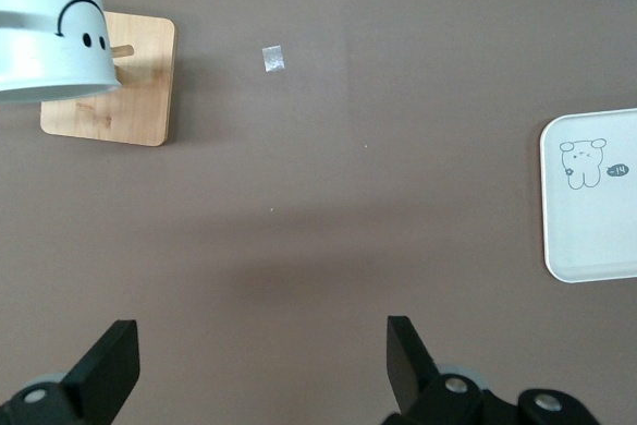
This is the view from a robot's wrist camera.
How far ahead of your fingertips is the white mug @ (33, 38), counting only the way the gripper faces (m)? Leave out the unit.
0.104
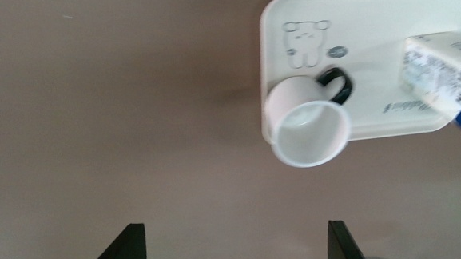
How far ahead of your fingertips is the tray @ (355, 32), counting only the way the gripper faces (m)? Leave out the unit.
0.251
